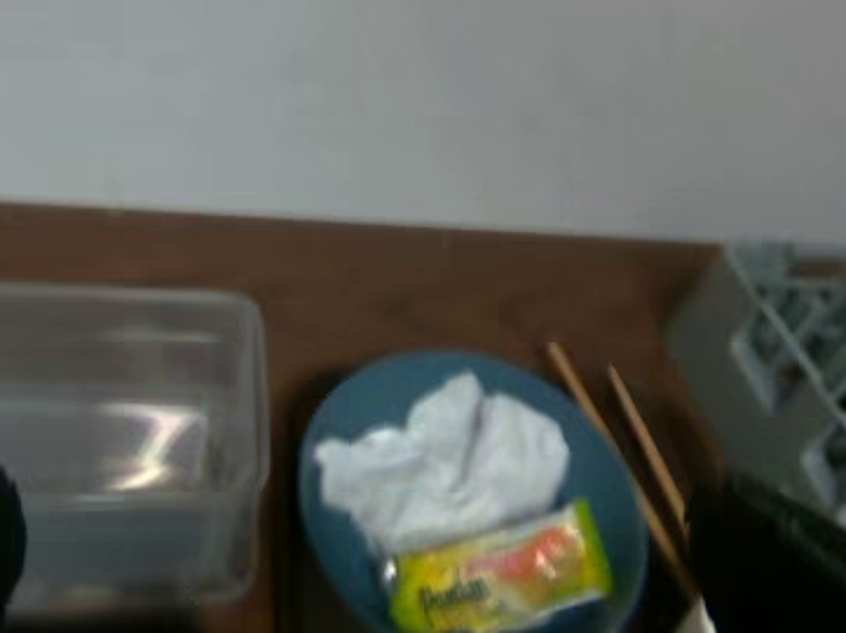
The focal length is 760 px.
### How far does the hand have to reach forward to get level with the light blue bowl near (x=373, y=399)?
32.8 centimeters

### From the wrist camera view, is the light blue bowl near (x=373, y=399) on the gripper's left side?
no

